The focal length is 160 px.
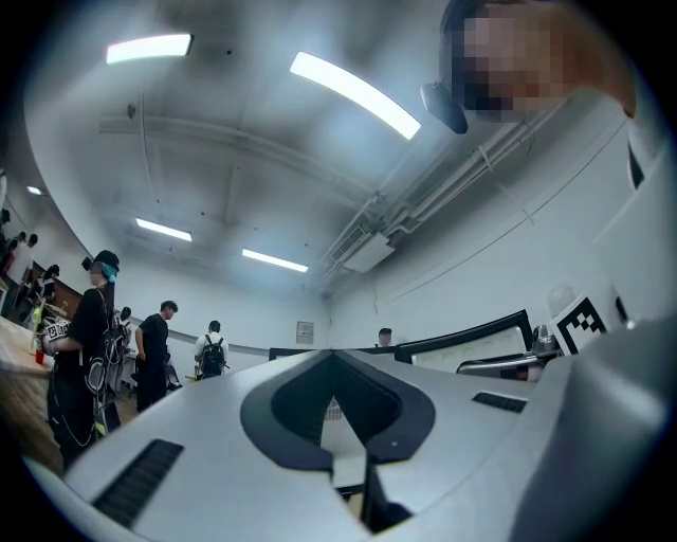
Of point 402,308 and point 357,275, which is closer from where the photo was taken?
point 402,308

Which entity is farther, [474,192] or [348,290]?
[348,290]

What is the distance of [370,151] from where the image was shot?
1905 mm

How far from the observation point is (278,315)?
3.897m

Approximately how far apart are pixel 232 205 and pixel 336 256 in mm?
2114

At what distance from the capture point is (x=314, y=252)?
362.7cm

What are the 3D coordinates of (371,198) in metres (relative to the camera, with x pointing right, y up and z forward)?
(0.422, 0.906, 1.862)

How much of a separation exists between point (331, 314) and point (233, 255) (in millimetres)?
3068

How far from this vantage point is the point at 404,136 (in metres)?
1.166

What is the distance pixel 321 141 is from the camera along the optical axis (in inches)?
69.83

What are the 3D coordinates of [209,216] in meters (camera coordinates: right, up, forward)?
(-2.465, 1.054, 2.503)

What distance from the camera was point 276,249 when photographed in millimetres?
3430

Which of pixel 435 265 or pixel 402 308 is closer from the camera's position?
pixel 435 265

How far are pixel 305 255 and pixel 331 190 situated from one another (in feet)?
5.940

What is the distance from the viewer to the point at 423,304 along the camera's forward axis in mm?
2261

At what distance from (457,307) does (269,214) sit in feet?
10.929

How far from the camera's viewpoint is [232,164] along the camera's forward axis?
1829mm

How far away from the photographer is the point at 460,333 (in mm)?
368

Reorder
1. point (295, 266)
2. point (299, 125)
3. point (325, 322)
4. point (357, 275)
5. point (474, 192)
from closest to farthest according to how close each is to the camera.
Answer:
point (299, 125), point (474, 192), point (295, 266), point (357, 275), point (325, 322)

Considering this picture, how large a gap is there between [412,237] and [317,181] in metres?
1.920

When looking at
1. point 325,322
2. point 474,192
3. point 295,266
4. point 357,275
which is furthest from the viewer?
point 325,322

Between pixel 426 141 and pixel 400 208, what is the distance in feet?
3.474

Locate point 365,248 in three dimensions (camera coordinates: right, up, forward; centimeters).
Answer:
(46.9, 38.9, 266.7)
